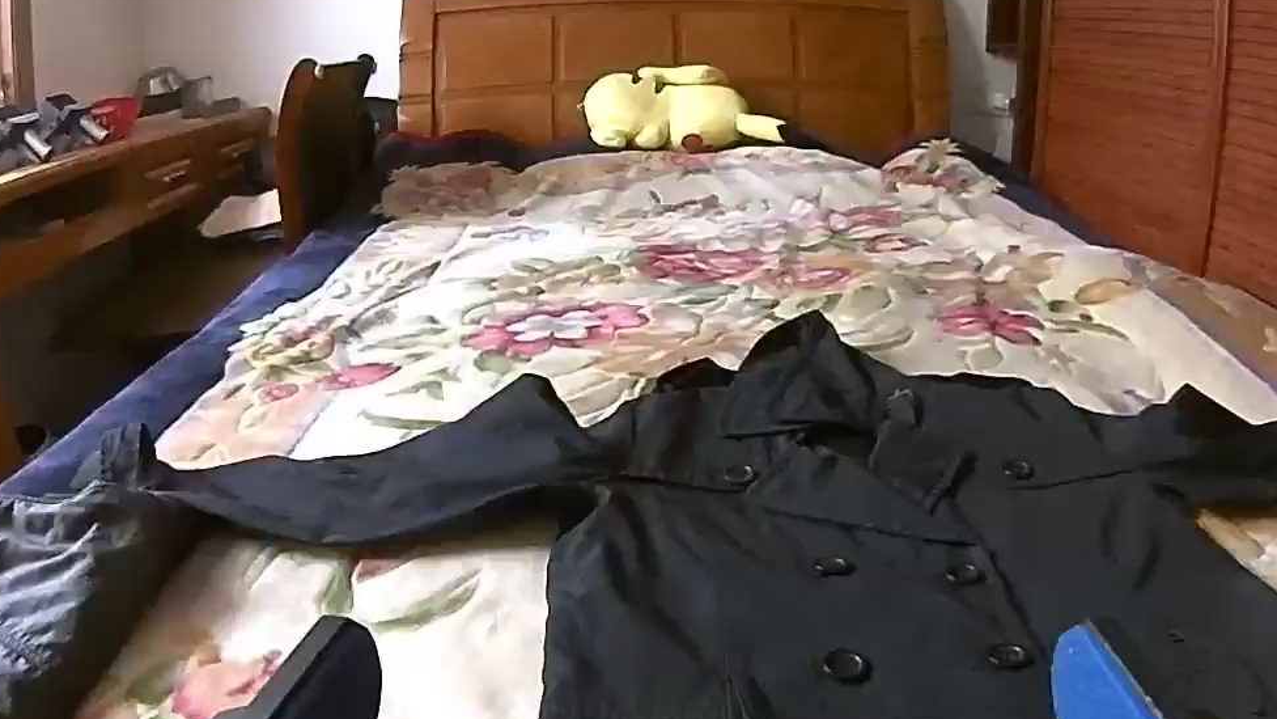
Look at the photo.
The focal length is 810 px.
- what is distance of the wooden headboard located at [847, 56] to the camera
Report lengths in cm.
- Roughly 186.6 cm from the viewpoint.
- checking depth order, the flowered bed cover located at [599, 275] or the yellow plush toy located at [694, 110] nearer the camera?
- Looks like the flowered bed cover.
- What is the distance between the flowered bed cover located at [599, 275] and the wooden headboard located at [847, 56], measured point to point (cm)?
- Roughly 116.3 cm in a straight line.
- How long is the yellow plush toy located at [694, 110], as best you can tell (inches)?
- My estimate is 14.1 in.
